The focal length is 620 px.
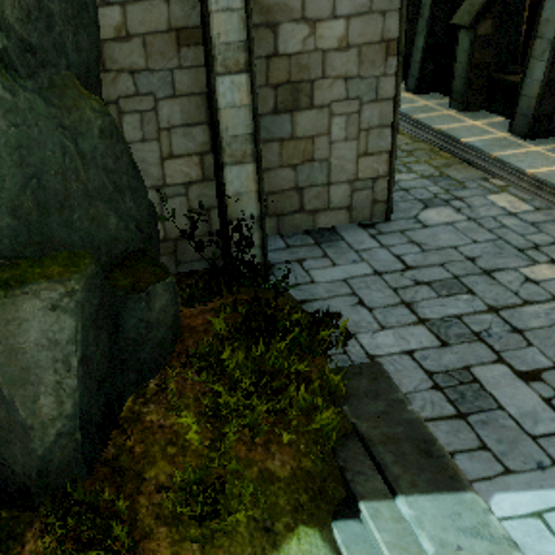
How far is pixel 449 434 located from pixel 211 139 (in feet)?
16.4

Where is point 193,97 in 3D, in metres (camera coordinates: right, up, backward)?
(-1.21, 2.49, -8.50)

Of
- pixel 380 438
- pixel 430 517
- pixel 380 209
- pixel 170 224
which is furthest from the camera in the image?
pixel 380 209

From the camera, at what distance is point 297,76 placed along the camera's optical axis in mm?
9536

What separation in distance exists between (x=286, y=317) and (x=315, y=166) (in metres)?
3.68

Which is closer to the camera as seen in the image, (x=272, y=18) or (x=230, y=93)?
(x=230, y=93)

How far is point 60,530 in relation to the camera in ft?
17.1

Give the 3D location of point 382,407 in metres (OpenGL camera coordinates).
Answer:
(1.05, -1.37, -6.68)

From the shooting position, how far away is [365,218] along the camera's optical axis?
433 inches

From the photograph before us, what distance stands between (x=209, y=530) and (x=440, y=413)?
106 inches

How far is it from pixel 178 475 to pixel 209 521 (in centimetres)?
49

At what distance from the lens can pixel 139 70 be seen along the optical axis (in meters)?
8.16

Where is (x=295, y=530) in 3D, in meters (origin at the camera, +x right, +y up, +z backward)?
(0.13, -2.28, -5.57)

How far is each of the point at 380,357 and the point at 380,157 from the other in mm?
4265

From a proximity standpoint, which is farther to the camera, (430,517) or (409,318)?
(409,318)

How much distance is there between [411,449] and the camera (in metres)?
6.13

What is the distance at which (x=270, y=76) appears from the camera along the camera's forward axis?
30.9 feet

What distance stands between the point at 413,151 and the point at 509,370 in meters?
8.13

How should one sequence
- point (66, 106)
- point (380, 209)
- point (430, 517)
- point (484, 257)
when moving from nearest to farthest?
point (430, 517) → point (66, 106) → point (484, 257) → point (380, 209)

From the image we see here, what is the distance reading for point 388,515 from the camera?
5.47m

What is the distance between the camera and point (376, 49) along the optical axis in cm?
972

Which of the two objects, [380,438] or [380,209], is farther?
[380,209]

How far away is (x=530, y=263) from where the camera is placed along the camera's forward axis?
9.49 metres
